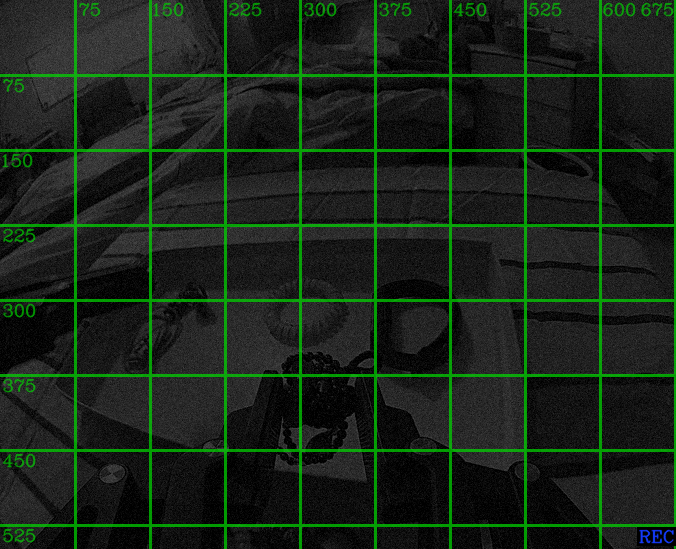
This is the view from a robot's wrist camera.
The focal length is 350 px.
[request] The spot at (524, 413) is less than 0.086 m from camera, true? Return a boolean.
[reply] false
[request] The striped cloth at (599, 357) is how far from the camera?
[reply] 0.161 m
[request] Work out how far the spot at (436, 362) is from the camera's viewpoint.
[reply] 0.176 m
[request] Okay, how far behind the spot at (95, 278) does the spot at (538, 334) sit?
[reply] 0.062 m
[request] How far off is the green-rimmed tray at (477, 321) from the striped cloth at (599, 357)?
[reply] 0.085 m
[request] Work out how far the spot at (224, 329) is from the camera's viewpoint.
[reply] 0.230 m
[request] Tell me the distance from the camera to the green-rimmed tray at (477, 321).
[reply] 0.202 m
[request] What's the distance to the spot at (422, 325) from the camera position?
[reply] 0.207 m
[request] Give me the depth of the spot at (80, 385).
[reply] 0.190 m
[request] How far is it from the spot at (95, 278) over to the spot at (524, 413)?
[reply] 0.193 m
